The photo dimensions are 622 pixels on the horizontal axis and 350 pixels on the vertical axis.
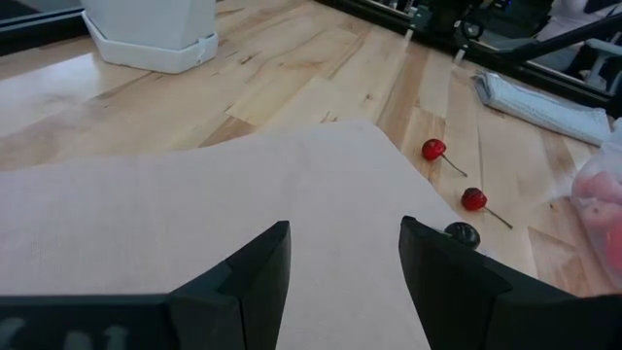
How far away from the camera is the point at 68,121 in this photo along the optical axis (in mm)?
244

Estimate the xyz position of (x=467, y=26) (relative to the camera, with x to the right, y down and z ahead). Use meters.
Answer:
(0.295, -0.290, 0.599)

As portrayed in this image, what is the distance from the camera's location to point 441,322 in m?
0.077

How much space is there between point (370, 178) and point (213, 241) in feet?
0.482

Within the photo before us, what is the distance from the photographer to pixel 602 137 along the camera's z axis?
0.455m

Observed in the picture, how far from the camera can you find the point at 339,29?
1.840ft

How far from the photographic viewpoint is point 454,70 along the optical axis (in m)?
0.558

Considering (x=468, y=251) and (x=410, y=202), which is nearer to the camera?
(x=468, y=251)

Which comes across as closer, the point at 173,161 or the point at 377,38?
the point at 173,161

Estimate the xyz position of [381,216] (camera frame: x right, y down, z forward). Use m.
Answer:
(0.054, 0.031, 0.252)

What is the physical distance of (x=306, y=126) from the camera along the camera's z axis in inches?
12.54

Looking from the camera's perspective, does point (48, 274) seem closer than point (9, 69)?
Yes

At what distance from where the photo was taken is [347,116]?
1.157 ft

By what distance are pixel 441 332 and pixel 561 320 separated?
0.127 ft

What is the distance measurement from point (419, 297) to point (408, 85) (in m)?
0.422

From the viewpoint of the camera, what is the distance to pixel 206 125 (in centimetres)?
28.1

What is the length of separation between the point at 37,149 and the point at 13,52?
0.468ft

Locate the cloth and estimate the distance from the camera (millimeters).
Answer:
(194, 203), 217 millimeters
